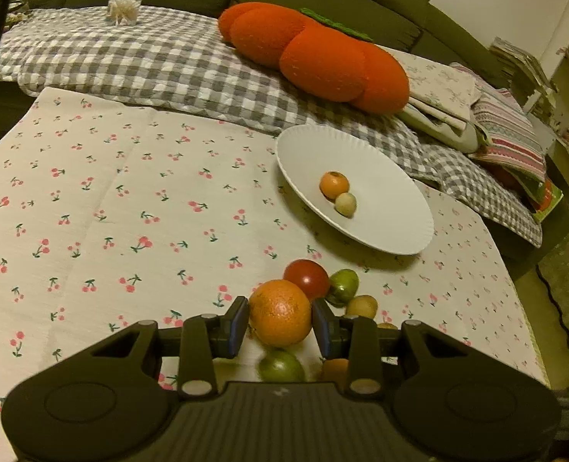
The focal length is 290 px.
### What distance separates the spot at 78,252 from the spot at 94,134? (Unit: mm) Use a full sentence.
In the real scene, the spot at 78,252 and the spot at 94,134 are separated by 161 mm, point to point.

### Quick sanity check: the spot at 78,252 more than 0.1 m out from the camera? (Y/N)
Y.

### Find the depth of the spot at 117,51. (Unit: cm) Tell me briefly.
The depth of the spot at 117,51 is 29.0 cm.

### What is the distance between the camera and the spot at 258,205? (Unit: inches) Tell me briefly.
The spot at 258,205 sits 10.8 in from the camera.

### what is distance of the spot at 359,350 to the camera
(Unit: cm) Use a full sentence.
The z-distance from the camera to the spot at 359,350 is 7.9 cm.

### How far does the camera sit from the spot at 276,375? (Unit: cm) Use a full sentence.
Looking through the camera, the spot at 276,375 is about 16.3 cm away.

